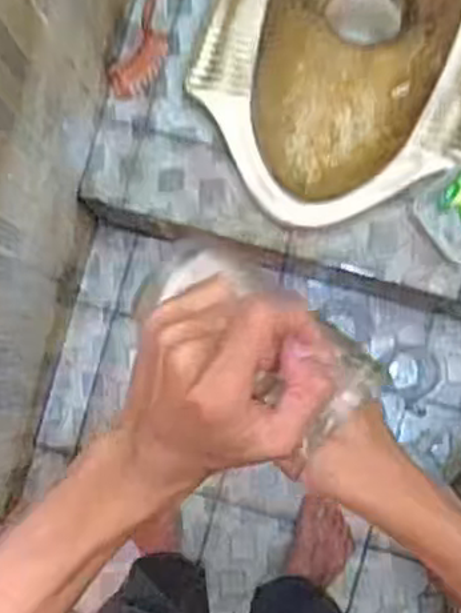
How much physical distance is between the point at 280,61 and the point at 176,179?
0.221 meters

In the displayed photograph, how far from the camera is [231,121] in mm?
1228

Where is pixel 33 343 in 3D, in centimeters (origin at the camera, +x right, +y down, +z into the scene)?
(-29.4, 5.5, 126.8)

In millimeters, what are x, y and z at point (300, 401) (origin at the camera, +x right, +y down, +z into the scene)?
(30, 42, 373)

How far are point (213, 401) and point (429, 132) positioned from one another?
0.945m

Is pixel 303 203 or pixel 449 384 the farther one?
pixel 449 384

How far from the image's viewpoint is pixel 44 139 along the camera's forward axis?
3.495 feet

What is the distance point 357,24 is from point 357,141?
10.58 inches

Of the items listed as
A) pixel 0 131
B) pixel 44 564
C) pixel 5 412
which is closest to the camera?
pixel 44 564

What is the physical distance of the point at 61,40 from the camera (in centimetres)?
103.8

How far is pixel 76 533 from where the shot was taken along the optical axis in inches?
15.34

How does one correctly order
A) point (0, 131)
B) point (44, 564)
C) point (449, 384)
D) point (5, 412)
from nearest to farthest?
1. point (44, 564)
2. point (0, 131)
3. point (5, 412)
4. point (449, 384)

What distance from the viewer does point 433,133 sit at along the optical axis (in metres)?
1.210

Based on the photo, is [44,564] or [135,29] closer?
[44,564]

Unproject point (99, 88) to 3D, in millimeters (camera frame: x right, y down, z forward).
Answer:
(-189, -310, 1245)

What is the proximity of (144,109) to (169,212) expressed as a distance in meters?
0.151

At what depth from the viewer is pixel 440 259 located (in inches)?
48.43

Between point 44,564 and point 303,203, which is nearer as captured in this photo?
point 44,564

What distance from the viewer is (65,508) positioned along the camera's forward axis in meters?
0.394

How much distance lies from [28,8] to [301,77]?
0.508 metres

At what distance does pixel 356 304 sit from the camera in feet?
4.479

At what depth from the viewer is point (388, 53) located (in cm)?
133.2

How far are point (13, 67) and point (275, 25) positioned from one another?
0.476 metres
